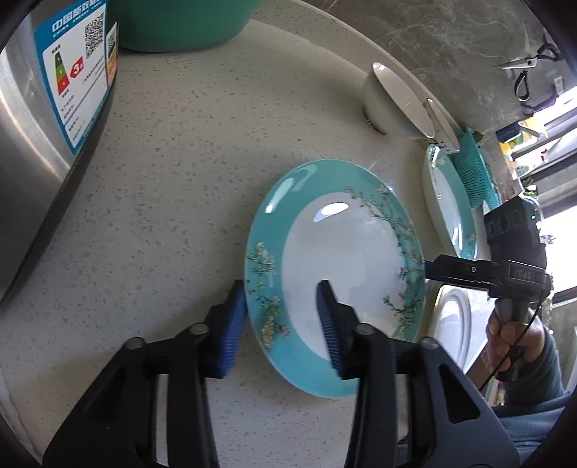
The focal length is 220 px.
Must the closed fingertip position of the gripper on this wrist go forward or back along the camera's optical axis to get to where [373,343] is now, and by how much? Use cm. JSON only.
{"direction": "back", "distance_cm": 6.3}

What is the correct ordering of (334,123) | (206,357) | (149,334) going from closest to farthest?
(206,357) < (149,334) < (334,123)

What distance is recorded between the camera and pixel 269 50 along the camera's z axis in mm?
213

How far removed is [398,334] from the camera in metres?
0.180

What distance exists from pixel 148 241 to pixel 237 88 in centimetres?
15.6

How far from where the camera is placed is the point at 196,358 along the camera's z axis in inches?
2.45

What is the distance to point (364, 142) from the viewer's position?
0.808ft

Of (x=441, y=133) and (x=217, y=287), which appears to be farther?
(x=441, y=133)

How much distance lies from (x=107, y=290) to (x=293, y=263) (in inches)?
4.83

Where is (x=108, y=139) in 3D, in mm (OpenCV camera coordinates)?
(-124, -67, 112)

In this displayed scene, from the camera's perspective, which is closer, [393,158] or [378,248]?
[378,248]

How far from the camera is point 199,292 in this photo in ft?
0.409

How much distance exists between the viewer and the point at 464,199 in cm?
34.8

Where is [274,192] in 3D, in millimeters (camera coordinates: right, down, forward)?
(-5, -27, 142)

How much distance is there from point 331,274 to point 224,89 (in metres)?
0.184

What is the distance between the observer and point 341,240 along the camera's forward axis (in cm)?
17.8

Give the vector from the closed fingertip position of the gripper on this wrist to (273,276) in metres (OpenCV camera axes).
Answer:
(-0.006, -0.008, 0.008)

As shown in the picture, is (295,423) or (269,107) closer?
(295,423)

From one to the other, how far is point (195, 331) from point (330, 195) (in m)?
0.143

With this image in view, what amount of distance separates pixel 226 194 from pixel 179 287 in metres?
0.068

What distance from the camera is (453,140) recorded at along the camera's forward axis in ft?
1.113

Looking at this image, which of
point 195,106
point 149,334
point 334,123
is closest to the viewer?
point 149,334

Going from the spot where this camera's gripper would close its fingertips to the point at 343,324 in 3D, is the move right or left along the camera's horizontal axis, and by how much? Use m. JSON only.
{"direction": "right", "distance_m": 0.025}

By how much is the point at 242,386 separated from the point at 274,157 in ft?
0.561

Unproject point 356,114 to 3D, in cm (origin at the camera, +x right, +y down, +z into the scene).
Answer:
(9.9, -15.9, 25.7)

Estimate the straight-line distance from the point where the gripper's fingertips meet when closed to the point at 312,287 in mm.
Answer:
33

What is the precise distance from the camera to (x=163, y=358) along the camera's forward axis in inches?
2.52
